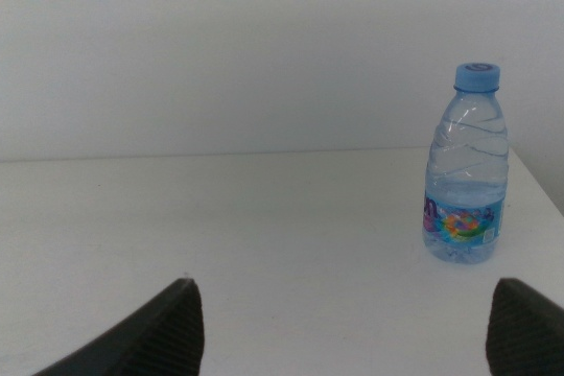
### If a lid made to fit the blue cap at pixel 477,74 were put over the bottle at pixel 468,162, would it be too small?
yes

### Which should you avoid if you want the smaller object, the bottle at pixel 468,162 or the blue cap at pixel 477,74?
the bottle

### Which of the blue cap at pixel 477,74 or the bottle at pixel 468,162 leaves more empty space between itself and the top of the image?
the bottle

